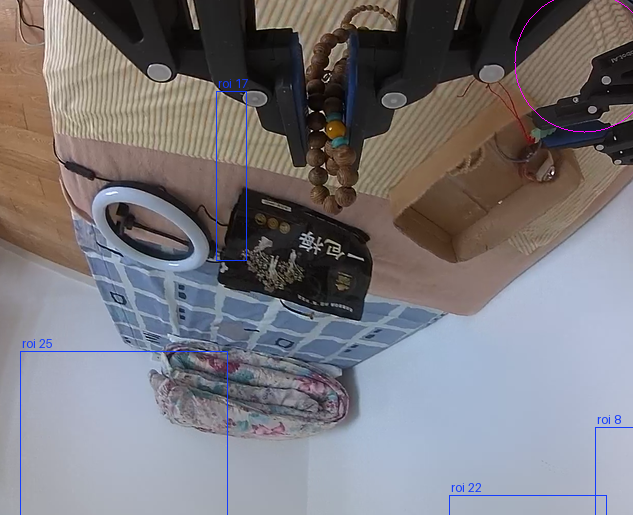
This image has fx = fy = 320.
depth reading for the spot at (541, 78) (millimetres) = 272
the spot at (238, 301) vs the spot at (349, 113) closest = spot at (349, 113)
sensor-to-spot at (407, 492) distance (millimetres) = 728
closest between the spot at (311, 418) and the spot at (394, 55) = spot at (394, 55)
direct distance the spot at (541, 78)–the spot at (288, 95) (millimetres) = 393
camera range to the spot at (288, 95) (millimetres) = 75
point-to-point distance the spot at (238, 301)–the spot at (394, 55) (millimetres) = 812
